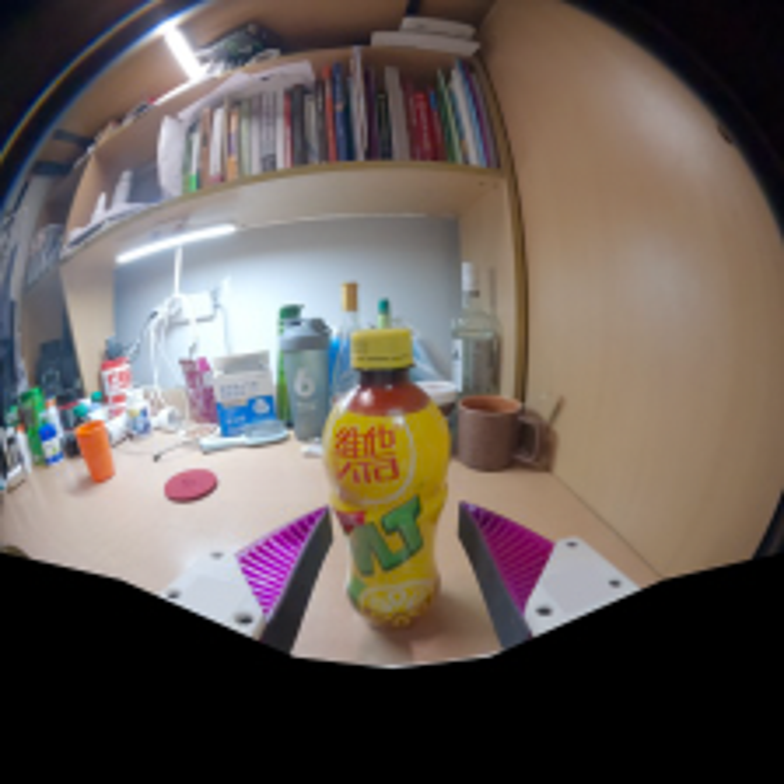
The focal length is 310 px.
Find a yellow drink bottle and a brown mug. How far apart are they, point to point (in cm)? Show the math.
Yellow drink bottle: at (386, 491), depth ≈ 13.1 cm
Brown mug: at (495, 432), depth ≈ 40.1 cm
Gap in the image plane ≈ 14.2 cm
Depth gap = 40.1 − 13.1 = 27.0 cm
Distance = √(gap in the image plane² + depth gap²) = √(14.2² + 27.0²) = 30.5 cm
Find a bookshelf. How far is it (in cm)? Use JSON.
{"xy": [316, 141], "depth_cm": 37.5}
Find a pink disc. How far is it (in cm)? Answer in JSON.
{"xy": [190, 488], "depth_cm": 34.4}
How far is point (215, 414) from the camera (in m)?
0.596
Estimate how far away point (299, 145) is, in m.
0.377
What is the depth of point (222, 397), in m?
0.533
